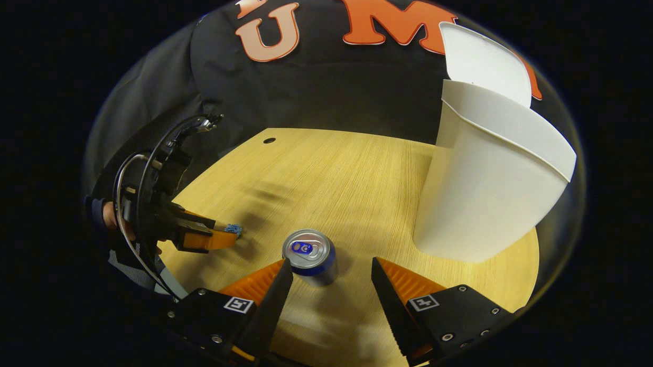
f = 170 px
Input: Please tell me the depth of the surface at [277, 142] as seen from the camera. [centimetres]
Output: 60.1cm
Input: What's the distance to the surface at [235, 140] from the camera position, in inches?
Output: 26.2in
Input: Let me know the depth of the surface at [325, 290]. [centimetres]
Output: 20.2cm
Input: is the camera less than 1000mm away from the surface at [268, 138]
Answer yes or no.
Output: yes
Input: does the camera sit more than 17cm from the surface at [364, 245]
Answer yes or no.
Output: yes
